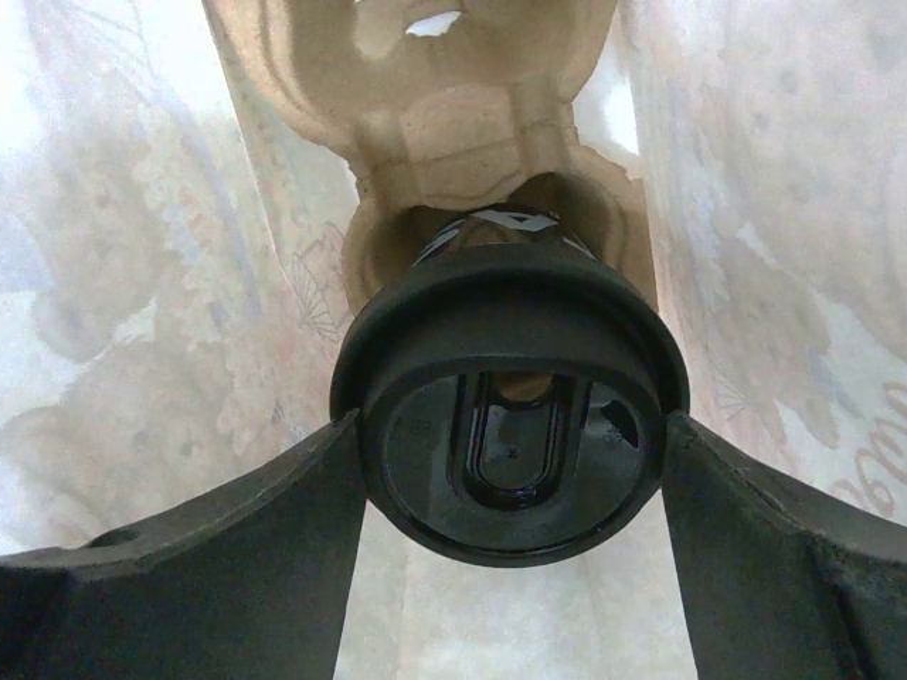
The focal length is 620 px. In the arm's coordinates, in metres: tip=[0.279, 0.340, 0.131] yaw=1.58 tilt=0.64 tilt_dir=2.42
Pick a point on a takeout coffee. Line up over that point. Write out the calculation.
Takeout coffee: at (512, 305)
Spot straight below the gripper: (514, 422)
Error right in the picture: about -0.001 m
Error up in the picture: about 0.032 m
Picture right, in the arm's axes = (cos(yaw), sin(yaw)) = (cos(1.58), sin(1.58)) = (-0.009, 1.000)
Picture up, in the arm's axes = (-sin(yaw), cos(yaw)) = (-1.000, -0.009)
Move = error right * picture right + error up * picture up = -0.001 * (-0.009, 1.000) + 0.032 * (-1.000, -0.009) = (-0.032, -0.001) m
Goal = tip + move = (0.279, 0.340) + (-0.032, -0.001) = (0.247, 0.339) m
Distance to move = sqrt((-0.032)^2 + (-0.001)^2) = 0.032 m
Already lined up (within 0.02 m)? 0.032 >= 0.02, so no
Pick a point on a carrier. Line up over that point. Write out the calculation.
Carrier: at (464, 119)
Spot straight below the gripper: (514, 422)
Error right in the picture: about 0.027 m, ignoring height (the point only appears left of the landing spot because of the viewpoint)
Error up in the picture: about 0.065 m
Picture right, in the arm's axes = (cos(yaw), sin(yaw)) = (cos(1.58), sin(1.58)) = (-0.009, 1.000)
Picture up, in the arm's axes = (-sin(yaw), cos(yaw)) = (-1.000, -0.009)
Move = error right * picture right + error up * picture up = 0.027 * (-0.009, 1.000) + 0.065 * (-1.000, -0.009) = (-0.065, 0.026) m
Goal = tip + move = (0.279, 0.340) + (-0.065, 0.026) = (0.214, 0.366) m
Distance to move = sqrt((-0.065)^2 + 0.026^2) = 0.070 m
Already lined up (within 0.02 m)? 0.070 >= 0.02, so no
